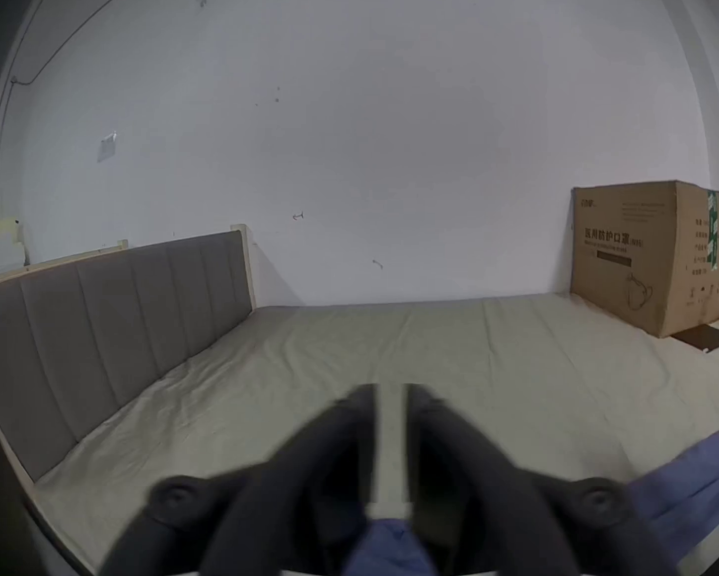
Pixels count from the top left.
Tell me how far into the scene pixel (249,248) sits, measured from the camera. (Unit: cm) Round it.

The distance from the camera to pixel (249,248) comes out to 125 cm.

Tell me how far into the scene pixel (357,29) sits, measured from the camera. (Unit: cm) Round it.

The distance from the camera to pixel (357,29) comes out to 92 cm.

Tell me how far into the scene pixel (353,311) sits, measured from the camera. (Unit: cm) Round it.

The distance from the camera to pixel (353,311) comes out to 112 cm.

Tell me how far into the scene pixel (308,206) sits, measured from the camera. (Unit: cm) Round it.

The distance from the camera to pixel (308,206) comes out to 117 cm.

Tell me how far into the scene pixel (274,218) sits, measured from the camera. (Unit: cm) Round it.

The distance from the camera to pixel (274,218) comes out to 120 cm.

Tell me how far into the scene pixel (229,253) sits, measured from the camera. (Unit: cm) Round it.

The distance from the camera to pixel (229,253) comes out to 107 cm.

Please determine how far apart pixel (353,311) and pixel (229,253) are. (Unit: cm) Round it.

Measured point to point, pixel (353,311) and pixel (229,253) are 56 cm apart.

